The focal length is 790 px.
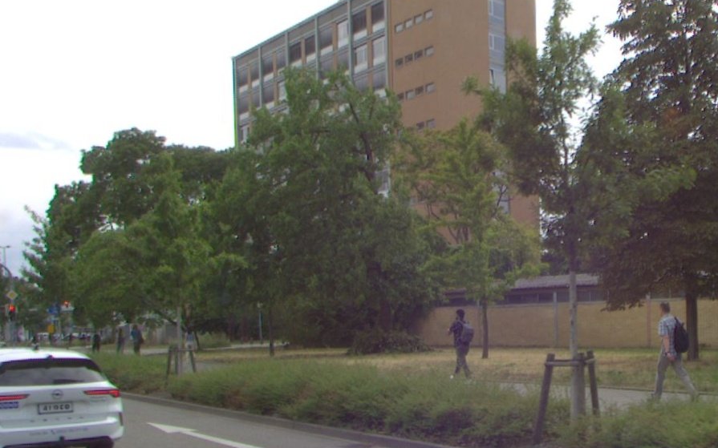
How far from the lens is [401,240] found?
107 feet

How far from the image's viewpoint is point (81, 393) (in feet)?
32.1

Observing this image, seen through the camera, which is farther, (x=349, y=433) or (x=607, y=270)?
(x=607, y=270)

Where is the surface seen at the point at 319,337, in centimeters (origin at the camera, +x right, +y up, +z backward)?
(-227, -646, -4696)

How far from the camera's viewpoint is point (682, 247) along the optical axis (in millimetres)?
19570

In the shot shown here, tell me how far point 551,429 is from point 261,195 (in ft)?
76.4

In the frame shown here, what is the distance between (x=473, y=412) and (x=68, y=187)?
267ft

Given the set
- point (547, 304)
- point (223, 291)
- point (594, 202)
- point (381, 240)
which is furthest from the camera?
point (547, 304)

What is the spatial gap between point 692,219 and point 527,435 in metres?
12.2

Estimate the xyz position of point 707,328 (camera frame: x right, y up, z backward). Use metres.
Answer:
(14.21, -3.98, -30.31)

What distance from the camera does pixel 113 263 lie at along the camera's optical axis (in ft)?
146

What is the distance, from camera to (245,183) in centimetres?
3762

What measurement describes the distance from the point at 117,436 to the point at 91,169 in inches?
2913

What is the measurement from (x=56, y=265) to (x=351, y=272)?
11.4 meters

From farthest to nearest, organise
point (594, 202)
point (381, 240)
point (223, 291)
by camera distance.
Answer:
point (223, 291)
point (381, 240)
point (594, 202)

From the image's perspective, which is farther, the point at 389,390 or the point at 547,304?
the point at 547,304

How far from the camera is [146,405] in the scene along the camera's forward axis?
62.1ft

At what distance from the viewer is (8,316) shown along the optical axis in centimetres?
5305

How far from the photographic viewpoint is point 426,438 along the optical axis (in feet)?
34.7

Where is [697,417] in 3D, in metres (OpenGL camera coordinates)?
(3.52, -1.92, -7.65)

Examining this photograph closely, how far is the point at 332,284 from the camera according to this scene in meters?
32.5

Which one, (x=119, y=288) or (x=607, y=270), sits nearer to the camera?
(x=607, y=270)

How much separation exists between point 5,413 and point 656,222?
1586 centimetres
